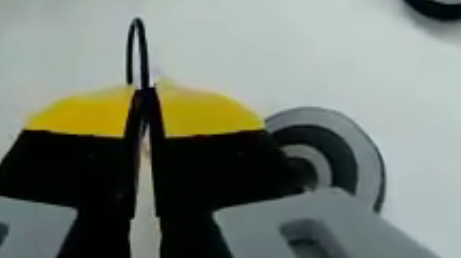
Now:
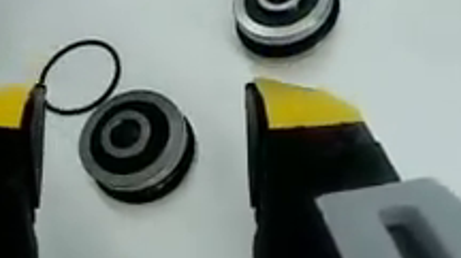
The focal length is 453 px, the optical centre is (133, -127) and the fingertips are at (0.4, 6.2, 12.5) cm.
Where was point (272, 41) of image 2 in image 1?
out of view
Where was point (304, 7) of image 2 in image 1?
out of view
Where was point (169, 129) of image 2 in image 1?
[352, 152]
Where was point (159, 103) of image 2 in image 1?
[332, 125]
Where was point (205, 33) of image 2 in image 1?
out of view
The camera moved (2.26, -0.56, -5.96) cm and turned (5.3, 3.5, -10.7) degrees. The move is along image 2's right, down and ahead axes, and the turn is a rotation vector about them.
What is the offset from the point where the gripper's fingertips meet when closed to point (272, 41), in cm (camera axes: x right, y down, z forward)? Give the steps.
Same point in image 1: out of view, so can't triangulate
Depth ≈ 15.7 cm
Right of the camera ≈ 5.2 cm
Down from the camera ≈ 6.4 cm
From the fingertips = (right, down, depth) − fingertips = (5.2, 6.4, 15.7) − (0.4, 6.2, 12.5) = (4.8, 0.2, 3.2) cm
Is that point where the fingertips would close? no
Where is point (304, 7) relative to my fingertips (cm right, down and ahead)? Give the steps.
Same point in image 1: out of view, so can't triangulate
Depth ≈ 16.0 cm
Right of the camera ≈ 6.6 cm
Down from the camera ≈ 5.2 cm
From the fingertips = (right, down, depth) − fingertips = (6.6, 5.2, 16.0) − (0.4, 6.2, 12.5) = (6.2, -1.0, 3.5) cm
Is that point where the fingertips would close? no
